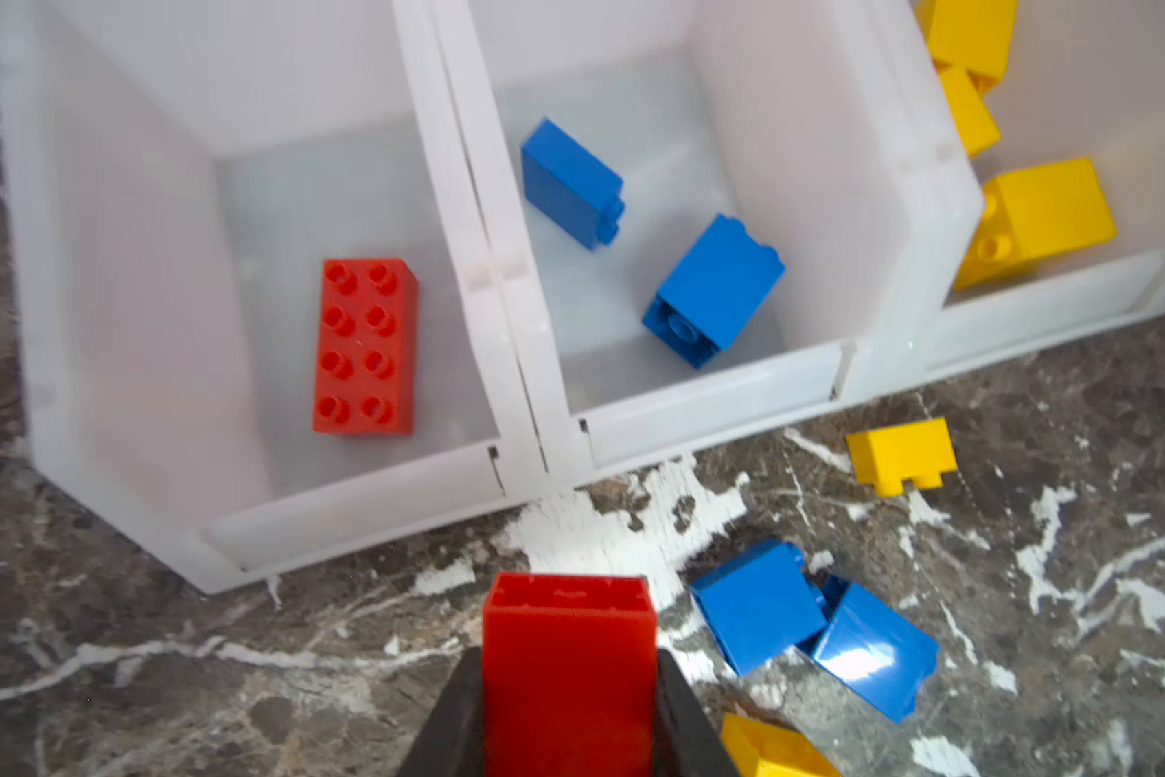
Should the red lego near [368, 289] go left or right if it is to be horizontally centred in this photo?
Right.
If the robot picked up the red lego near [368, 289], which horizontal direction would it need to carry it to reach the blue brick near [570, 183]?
Right.
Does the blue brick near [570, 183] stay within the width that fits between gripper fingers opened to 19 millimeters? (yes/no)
No.
